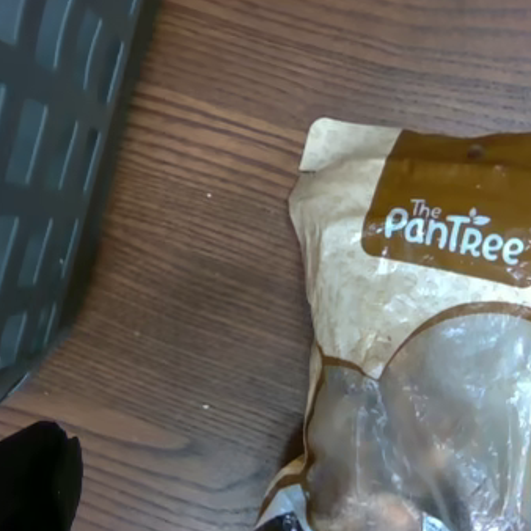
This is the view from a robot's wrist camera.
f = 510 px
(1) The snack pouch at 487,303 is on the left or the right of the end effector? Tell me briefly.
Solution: Right, I think.
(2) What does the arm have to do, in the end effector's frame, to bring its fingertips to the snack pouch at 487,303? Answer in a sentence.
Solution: Move the gripper 2.6 inches right, 0.9 inches down and 3.9 inches forward.
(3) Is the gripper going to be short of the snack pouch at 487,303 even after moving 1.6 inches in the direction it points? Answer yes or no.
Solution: yes
